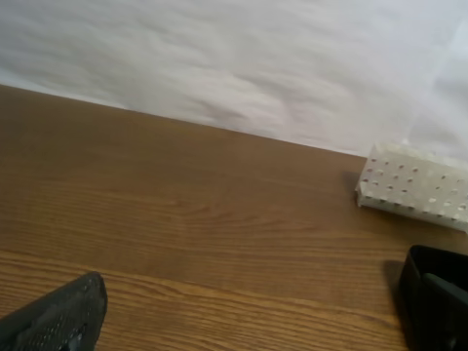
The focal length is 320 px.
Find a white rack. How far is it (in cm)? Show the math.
Position in the image: (420, 185)
Edge pixels: (416, 218), (432, 153)
Size in the image = √((432 − 416)² + (218 − 153)²) = 67 px
Physical size ≈ 10.3 cm
Depth = focal length × physical size ÷ size in the image = 320 × 10.3 ÷ 67 = 49.2 cm
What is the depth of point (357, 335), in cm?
28.9
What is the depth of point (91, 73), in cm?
59.5
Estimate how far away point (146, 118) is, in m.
0.608
